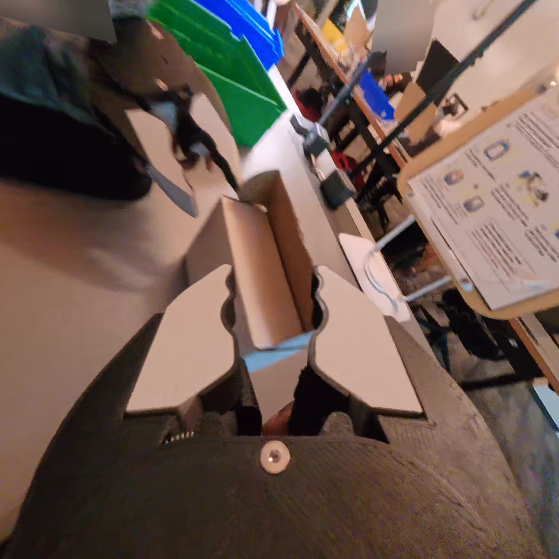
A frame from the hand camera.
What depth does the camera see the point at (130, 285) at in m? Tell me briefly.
About 0.25 m.

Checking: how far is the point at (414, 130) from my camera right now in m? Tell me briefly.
It's 1.79 m away.

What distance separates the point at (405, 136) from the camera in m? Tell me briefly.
1.90 m.

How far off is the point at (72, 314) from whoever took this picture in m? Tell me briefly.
That's 0.21 m.

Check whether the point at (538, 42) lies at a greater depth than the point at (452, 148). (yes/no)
yes

